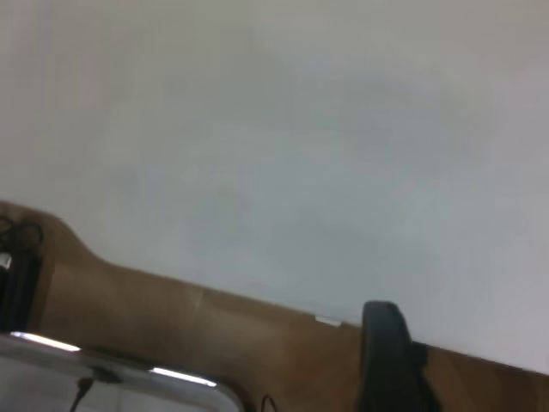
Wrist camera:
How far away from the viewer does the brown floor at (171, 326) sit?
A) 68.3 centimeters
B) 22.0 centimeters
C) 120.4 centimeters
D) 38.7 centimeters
C
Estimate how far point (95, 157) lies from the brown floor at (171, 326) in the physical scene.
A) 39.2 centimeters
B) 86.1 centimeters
B
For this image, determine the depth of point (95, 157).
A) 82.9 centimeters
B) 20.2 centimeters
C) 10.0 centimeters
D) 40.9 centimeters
D
